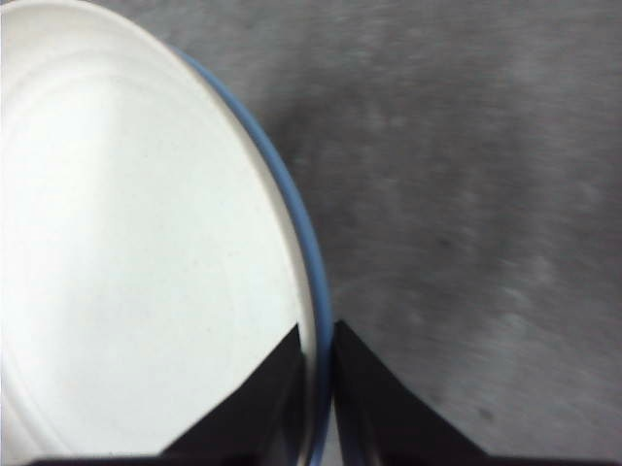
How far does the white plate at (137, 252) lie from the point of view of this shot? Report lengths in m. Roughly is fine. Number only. 0.17
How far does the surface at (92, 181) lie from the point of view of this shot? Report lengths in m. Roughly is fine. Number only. 0.18
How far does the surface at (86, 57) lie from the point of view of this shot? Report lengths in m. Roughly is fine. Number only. 0.16
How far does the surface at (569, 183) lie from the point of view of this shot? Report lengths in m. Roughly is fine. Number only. 0.22
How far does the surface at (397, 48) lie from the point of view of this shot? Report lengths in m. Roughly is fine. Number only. 0.29
